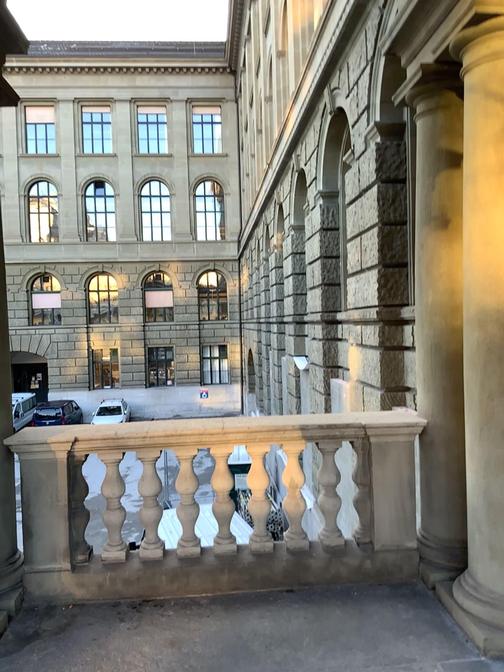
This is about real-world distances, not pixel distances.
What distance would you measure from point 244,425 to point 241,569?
2.88 ft

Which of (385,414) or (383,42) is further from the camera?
(383,42)

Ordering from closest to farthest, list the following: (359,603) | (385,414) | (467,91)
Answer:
(467,91)
(359,603)
(385,414)

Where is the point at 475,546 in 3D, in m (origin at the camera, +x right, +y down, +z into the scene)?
(1.16, 1.13, 2.89)

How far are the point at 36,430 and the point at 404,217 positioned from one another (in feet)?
8.75

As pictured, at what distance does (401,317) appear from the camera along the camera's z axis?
12.0ft

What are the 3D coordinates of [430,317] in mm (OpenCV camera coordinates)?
(1149, -70, 3568)

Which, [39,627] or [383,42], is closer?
[39,627]

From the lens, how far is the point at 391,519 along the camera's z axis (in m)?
3.45

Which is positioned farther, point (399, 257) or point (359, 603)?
point (399, 257)

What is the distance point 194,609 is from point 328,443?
4.02 ft

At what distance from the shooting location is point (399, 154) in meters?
3.60

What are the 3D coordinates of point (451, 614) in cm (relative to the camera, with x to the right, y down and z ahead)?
(105, 150, 293)

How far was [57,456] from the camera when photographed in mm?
3250

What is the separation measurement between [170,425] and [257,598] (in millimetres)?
1130

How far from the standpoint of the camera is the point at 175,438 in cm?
335

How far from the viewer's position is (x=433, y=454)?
3562 millimetres

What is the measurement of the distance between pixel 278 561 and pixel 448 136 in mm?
2810

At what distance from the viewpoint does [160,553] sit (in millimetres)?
3393

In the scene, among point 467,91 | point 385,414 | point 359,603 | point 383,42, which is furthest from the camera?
point 383,42

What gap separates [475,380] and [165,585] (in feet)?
6.95

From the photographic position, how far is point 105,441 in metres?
3.32

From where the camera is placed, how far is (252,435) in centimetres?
338
